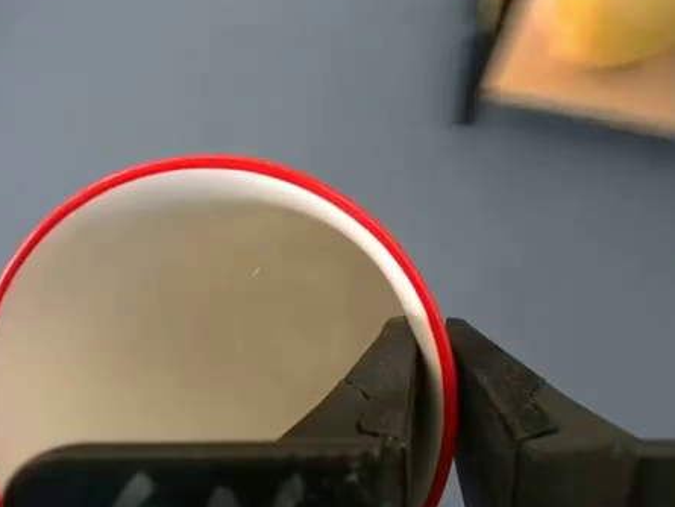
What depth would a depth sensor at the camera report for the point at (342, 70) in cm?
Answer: 29.1cm
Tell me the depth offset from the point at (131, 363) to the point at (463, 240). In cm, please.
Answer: 14.5cm
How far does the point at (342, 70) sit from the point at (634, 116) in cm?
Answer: 16.2cm
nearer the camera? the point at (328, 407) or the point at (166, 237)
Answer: the point at (328, 407)
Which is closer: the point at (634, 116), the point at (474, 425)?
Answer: the point at (474, 425)
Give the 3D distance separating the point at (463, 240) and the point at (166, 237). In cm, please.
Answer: 18.9cm
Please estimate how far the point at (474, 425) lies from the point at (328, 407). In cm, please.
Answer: 2.4cm
